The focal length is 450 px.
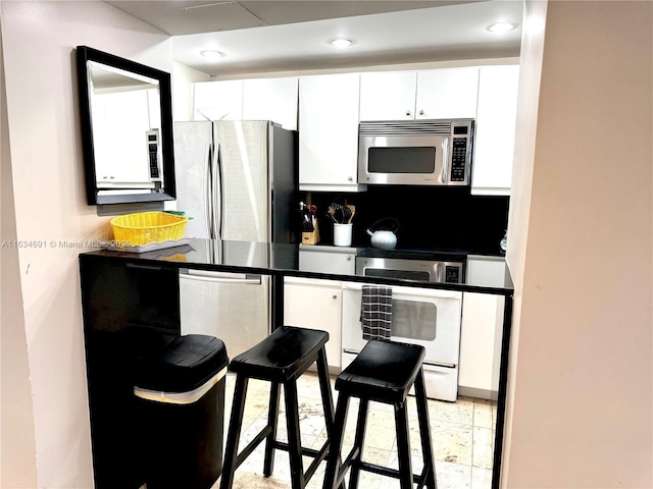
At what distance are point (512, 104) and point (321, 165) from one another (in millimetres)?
1328

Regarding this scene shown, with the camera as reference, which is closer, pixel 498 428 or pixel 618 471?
pixel 618 471

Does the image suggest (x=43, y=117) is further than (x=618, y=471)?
Yes

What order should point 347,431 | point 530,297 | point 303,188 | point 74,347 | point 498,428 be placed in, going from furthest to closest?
point 303,188 → point 347,431 → point 74,347 → point 498,428 → point 530,297

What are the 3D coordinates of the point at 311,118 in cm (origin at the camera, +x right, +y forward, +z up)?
(-11, 329, 91)

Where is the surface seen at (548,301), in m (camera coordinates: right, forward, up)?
(0.50, 1.01, -0.13)

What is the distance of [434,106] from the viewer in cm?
302

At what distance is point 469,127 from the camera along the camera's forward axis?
9.62 feet

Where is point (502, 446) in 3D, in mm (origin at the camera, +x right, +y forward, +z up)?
(505, 1302, -581)

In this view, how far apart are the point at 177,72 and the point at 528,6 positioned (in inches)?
110

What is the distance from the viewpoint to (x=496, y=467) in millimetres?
1318

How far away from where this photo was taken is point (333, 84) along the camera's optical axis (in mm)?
3215

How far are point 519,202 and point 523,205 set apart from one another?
5.3 inches

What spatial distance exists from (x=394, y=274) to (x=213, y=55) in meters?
2.53

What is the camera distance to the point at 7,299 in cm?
148

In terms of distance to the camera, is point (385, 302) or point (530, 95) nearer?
point (530, 95)

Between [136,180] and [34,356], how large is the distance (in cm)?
76

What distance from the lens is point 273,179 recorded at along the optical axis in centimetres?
305

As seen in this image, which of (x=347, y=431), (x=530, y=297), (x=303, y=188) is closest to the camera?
(x=530, y=297)

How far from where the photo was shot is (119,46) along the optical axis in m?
1.73

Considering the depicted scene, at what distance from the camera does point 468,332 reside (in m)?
2.87

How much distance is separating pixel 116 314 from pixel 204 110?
200 cm

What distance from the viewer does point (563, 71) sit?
3.05 ft
